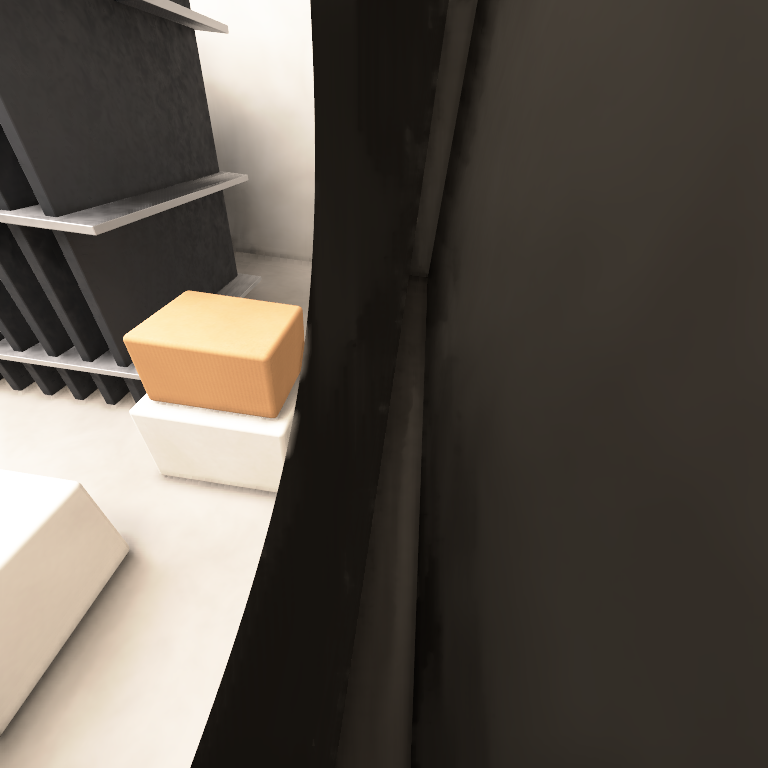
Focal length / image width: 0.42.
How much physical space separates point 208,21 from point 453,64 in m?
1.378

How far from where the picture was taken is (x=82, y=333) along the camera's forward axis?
118.3 cm

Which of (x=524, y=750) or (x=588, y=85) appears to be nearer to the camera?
(x=524, y=750)

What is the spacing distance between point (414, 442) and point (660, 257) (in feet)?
3.956

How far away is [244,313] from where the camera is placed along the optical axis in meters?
0.999

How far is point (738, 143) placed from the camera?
162 mm

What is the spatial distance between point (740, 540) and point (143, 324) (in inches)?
43.83

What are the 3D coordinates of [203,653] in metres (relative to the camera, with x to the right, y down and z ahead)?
(-0.420, 0.627, 0.798)

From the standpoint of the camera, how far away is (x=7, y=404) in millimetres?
1320

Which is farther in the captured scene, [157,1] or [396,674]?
[157,1]

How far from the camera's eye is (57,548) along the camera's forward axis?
2.386 feet

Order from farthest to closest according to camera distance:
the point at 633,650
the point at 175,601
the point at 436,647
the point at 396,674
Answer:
the point at 175,601 > the point at 396,674 > the point at 436,647 > the point at 633,650

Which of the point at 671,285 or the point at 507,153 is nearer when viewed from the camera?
the point at 671,285

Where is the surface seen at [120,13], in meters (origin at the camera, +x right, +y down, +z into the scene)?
(-0.779, -1.095, 1.014)

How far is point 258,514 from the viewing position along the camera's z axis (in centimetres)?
107.3

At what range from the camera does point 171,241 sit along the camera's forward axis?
136.5 centimetres

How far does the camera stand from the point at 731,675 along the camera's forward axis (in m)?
0.132

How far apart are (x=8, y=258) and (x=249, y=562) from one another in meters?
1.173

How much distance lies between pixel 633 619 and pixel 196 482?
1234 millimetres

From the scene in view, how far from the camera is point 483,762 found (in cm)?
34.6

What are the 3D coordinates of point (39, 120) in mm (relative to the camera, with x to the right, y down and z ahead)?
(-849, -649, 845)

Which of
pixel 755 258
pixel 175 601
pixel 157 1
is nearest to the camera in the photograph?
pixel 755 258

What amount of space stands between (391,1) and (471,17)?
105.96 inches
